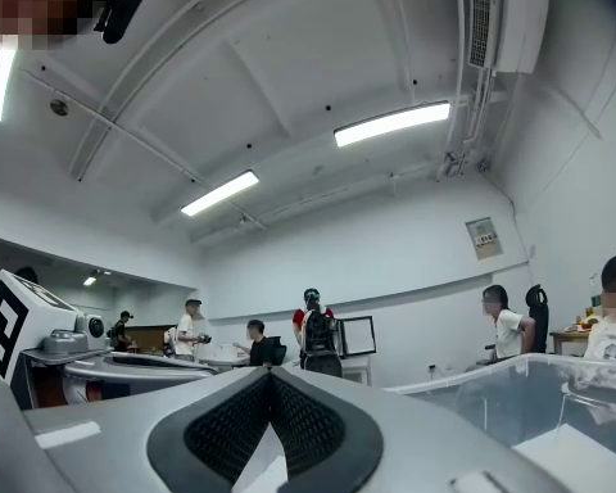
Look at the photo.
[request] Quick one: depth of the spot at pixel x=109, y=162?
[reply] 1744 millimeters.
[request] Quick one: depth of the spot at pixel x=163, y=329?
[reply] 3499 millimeters.
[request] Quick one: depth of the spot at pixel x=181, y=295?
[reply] 3652 millimeters.
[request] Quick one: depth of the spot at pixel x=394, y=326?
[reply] 2457 millimeters.
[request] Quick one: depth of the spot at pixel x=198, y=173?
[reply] 2471 millimeters.
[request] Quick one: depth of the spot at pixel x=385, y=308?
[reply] 2569 millimeters.
